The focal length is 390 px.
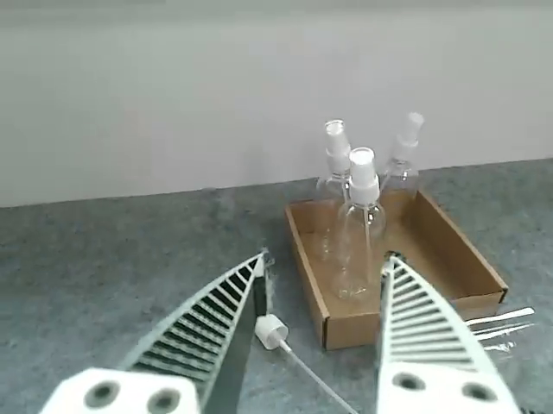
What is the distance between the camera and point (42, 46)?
39.4cm

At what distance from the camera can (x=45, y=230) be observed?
0.449 m

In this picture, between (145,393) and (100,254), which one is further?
(100,254)

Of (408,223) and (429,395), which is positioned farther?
(408,223)

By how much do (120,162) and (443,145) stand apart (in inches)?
16.45

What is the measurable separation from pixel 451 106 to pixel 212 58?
0.296 m

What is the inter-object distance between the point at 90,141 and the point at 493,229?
46.7 cm

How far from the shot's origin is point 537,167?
514mm

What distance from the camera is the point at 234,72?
43.2cm

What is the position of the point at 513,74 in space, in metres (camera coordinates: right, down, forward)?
(0.284, -0.159, 0.468)

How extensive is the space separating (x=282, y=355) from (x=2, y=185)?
1.353 ft

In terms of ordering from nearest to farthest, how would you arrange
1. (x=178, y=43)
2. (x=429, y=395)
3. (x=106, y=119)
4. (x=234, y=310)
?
1. (x=429, y=395)
2. (x=234, y=310)
3. (x=178, y=43)
4. (x=106, y=119)

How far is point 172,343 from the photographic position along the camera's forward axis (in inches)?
3.62

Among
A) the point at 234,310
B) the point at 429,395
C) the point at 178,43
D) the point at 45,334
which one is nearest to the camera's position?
the point at 429,395

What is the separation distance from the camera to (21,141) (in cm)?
45.6

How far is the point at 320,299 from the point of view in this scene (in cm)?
29.8

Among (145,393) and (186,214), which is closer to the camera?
(145,393)

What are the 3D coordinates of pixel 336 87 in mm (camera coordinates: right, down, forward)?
(70, -140, 456)

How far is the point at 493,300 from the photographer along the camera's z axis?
306 mm

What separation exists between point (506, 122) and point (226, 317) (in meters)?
0.531

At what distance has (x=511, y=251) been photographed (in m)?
0.393

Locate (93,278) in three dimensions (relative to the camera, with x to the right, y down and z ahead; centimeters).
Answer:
(-18.0, 7.0, 38.6)

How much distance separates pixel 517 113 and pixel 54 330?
0.575 m
